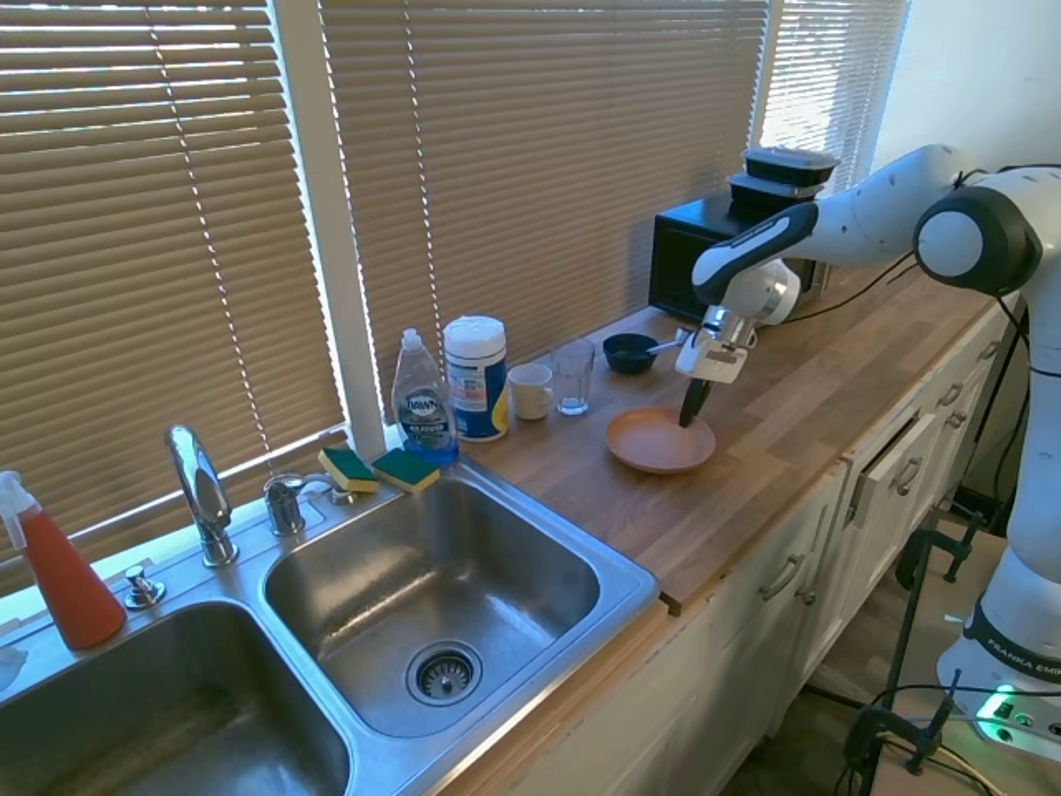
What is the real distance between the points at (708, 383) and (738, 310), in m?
0.184
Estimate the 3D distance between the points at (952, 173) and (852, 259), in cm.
15.7
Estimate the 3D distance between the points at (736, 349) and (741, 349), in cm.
1.0
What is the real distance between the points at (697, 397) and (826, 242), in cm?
39.4
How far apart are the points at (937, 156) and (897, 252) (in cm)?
12.7
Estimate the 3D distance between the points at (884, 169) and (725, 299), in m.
0.295
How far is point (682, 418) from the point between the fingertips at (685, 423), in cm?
1.4
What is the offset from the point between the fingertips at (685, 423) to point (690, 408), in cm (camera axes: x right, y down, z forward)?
0.4, -2.8, -2.1
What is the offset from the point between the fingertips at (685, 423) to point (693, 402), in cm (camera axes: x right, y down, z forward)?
0.9, -4.0, -2.7
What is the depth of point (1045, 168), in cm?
71.2
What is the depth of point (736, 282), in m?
1.029
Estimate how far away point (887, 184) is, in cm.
79.9
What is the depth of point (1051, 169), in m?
0.707
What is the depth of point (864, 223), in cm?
83.3
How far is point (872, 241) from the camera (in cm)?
84.0
